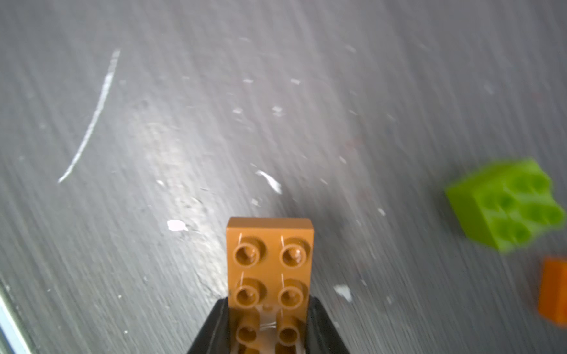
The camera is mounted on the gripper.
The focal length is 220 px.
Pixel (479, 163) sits 12 centimetres from the camera.
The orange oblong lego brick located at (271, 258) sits 8 centimetres from the camera.
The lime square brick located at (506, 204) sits 10 centimetres from the camera.
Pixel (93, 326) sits 13 centimetres from the camera.
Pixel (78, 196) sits 12 centimetres from the camera.
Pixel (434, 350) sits 13 centimetres from the camera.
